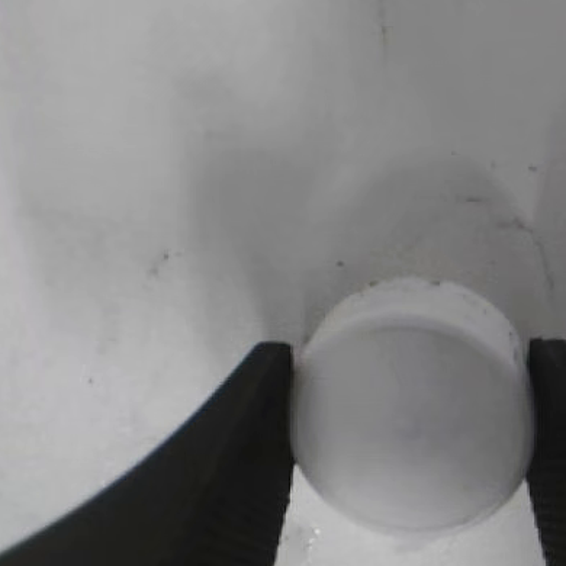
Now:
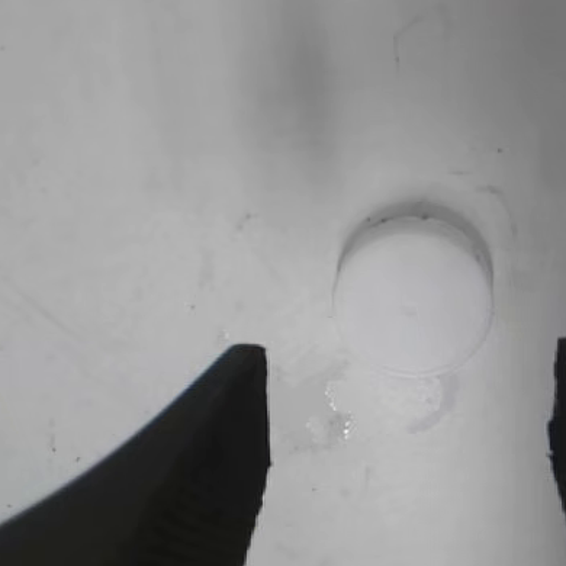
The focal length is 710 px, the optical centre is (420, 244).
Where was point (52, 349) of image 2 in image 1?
out of view
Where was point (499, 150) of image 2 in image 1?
[533, 169]
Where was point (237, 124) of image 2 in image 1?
[145, 124]
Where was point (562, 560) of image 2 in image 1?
out of view
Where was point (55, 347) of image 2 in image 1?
out of view
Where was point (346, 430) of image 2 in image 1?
[309, 547]
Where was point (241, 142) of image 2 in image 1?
[152, 152]
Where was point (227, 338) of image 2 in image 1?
[140, 425]
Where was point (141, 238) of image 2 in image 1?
[14, 286]
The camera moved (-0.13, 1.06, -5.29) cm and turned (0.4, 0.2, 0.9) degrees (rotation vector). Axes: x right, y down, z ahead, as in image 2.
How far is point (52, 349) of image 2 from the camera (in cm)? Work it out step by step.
Same point in image 1: out of view, so can't triangulate
Depth by eye: about 18.7 cm
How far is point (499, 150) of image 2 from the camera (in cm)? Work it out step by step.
Same point in image 1: (533, 169)
Lens distortion: small
Corrected for the turn = (533, 169) rotated by (-0.4, -0.2, -0.9) degrees = (529, 172)
Disparity in x = 529 - 499 = 30 px
Pixels from centre = 529 - 420 = 109 px
Depth = (focal length * move right - pixels from centre * move ahead) / disparity = (710 * (-0.13) - 109 * (-5.29)) / 30 = (-92.3 - (-576.61)) / 30 = 484.31 / 30 = 16.1 cm
